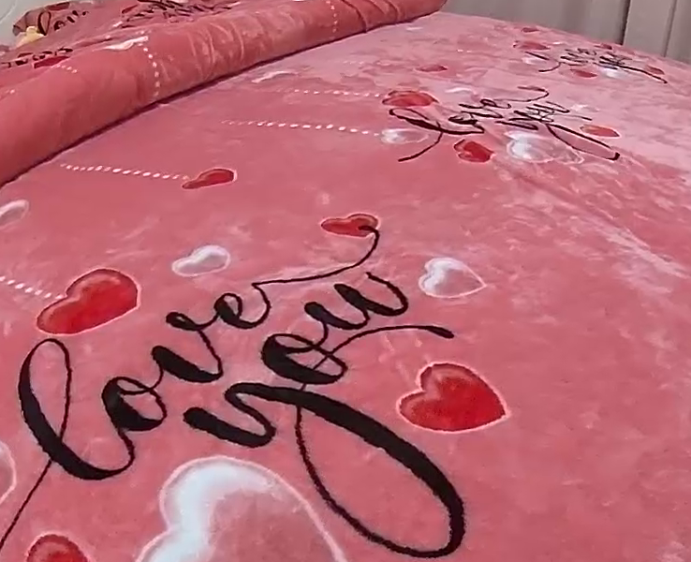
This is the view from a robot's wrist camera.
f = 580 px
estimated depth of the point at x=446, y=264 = 0.436 metres.
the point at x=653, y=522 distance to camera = 0.238 metres.
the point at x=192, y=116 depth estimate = 0.878 metres.
